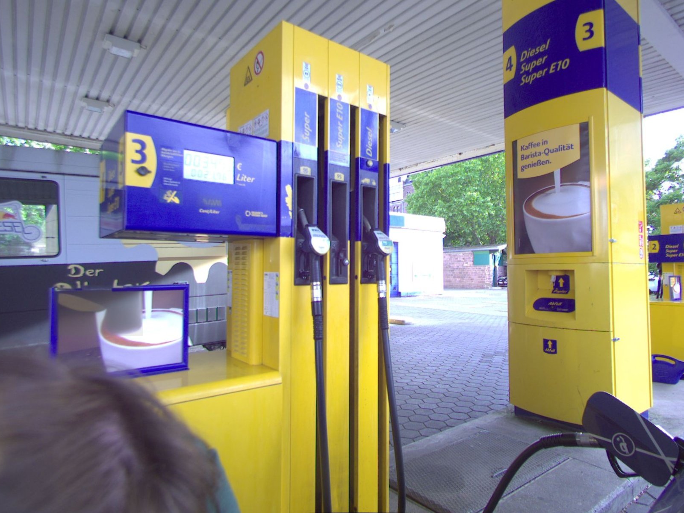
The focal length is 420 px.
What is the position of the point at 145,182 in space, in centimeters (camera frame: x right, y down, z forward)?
(-62, -22, 137)

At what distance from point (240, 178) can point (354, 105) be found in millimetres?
554

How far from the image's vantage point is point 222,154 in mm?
1373

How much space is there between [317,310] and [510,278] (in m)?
11.8

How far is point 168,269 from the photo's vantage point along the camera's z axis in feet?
16.1

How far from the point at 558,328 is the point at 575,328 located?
1.66ft

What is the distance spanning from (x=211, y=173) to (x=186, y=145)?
0.10 meters

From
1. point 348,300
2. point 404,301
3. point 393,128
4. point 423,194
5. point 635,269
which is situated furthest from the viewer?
point 423,194

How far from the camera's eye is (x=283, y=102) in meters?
1.68

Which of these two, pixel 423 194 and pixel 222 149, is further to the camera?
pixel 423 194

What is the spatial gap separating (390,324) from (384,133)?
944cm

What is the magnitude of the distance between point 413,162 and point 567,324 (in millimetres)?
6568

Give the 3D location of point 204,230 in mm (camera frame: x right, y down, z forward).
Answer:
(-468, -86, 1475)

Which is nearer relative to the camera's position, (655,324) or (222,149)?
(222,149)

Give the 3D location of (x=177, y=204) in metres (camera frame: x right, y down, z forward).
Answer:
(-0.54, -0.17, 1.43)

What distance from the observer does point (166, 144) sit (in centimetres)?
139

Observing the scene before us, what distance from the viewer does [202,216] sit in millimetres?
1252

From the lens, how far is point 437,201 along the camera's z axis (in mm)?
38960

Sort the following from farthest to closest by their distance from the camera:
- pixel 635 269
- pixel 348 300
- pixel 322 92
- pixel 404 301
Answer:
pixel 404 301 → pixel 348 300 → pixel 635 269 → pixel 322 92

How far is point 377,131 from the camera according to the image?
2022 mm

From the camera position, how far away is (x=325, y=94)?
1.48m

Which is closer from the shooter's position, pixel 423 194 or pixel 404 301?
pixel 404 301

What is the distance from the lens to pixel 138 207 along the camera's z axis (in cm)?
132
